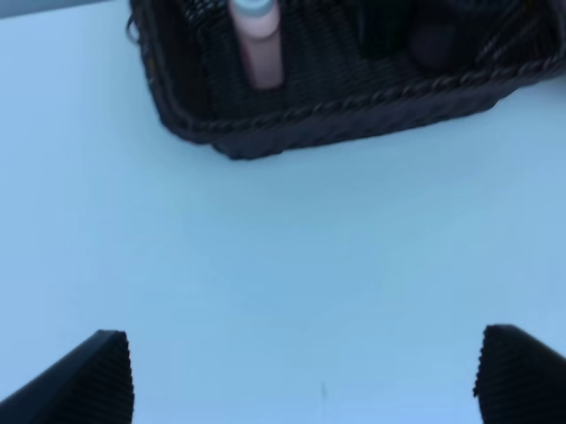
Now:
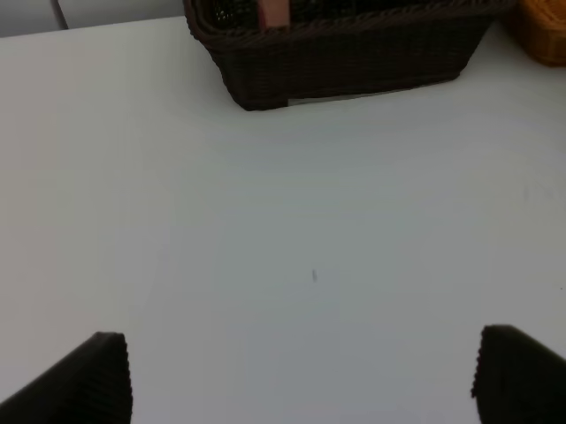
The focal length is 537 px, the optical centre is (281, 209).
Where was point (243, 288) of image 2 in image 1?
out of view
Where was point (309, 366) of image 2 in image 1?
out of view
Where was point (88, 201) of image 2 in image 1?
[40, 334]
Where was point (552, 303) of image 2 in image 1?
out of view
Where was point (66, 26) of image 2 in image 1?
out of view
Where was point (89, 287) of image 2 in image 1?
out of view
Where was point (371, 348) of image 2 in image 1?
out of view
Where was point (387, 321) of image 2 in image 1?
out of view
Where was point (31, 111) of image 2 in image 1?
out of view
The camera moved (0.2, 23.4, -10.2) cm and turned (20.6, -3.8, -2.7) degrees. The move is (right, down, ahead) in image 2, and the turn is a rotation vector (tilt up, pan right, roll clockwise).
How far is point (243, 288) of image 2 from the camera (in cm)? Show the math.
In image 1: out of view, so can't triangulate
Estimated depth ~ 40.6 cm
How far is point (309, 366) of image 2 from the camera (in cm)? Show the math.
In image 1: out of view, so can't triangulate
Estimated depth ~ 36.8 cm
